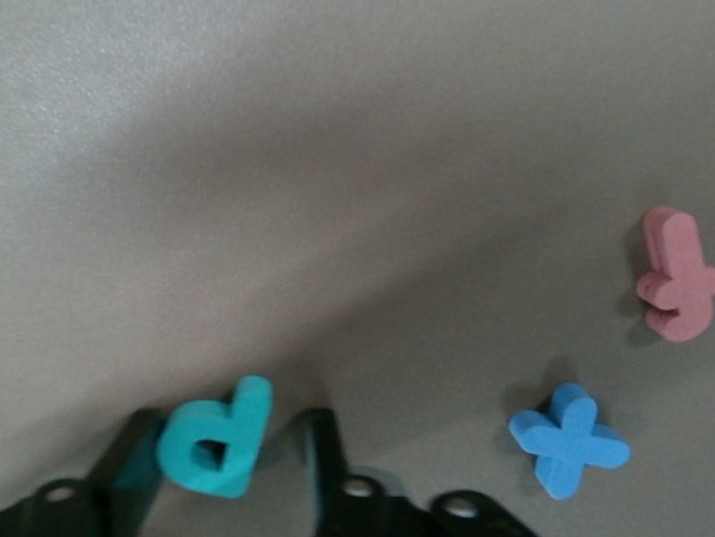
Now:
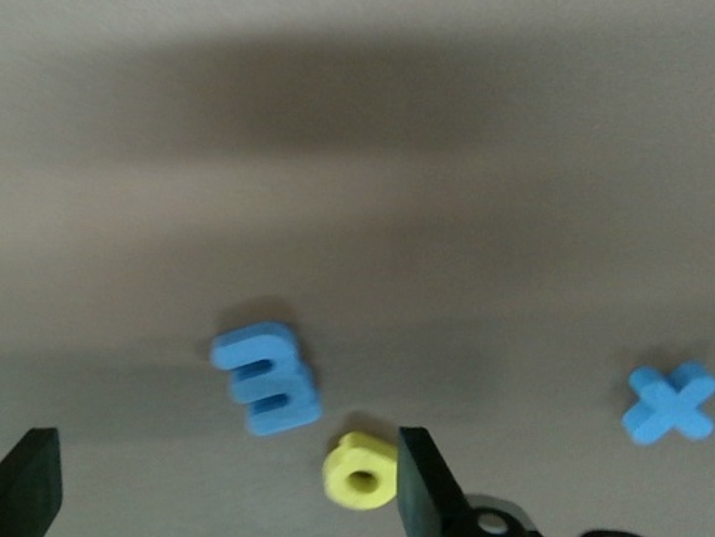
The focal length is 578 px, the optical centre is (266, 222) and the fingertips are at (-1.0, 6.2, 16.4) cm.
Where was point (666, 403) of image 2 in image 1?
[557, 445]
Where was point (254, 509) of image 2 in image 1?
out of view
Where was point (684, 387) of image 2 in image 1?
[563, 419]
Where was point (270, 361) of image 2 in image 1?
out of view
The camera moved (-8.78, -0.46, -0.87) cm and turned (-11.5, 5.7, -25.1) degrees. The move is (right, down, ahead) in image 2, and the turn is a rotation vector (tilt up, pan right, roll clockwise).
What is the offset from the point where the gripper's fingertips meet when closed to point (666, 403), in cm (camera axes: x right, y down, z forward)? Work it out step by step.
Same point in image 1: (557, 445)
Lens distortion: small
Without the rotation = (557, 445) rotated by (11.5, -5.7, 25.1) degrees = (388, 396)
Parallax in x = 388 - 666 = -278 px
Pixels from centre = 388 - 266 = 122 px
Depth = (focal length * move right - pixels from centre * move ahead) / parallax = (578 * (-8.78) - 122 * (-0.87)) / (-278) = (-5074.84 - (-106.14)) / (-278) = -4968.7 / (-278) = 17.9 cm
Right of the camera ≈ 12.6 cm
Down from the camera ≈ 5.7 cm
From the fingertips = (right, down, depth) - fingertips = (12.6, 5.7, 17.9) - (-1.0, 6.2, 16.4) = (13.6, -0.5, 1.5) cm
Is that point where the fingertips would close? no
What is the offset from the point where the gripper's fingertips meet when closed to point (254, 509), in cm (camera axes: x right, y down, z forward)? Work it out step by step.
Same point in image 1: out of view, so can't triangulate
Estimated depth ≈ 20.5 cm
Right of the camera = (x - centre x) * depth / focal length = (254 - 266) * 20.5 / 578 = -0.4 cm
Down from the camera = (y - centre y) * depth / focal length = (509 - 222) * 20.5 / 578 = 10.2 cm
From the fingertips = (right, down, depth) - fingertips = (-0.4, 10.2, 20.5) - (-1.0, 6.2, 16.4) = (0.6, 4.0, 4.1) cm
Is that point where the fingertips would close? no
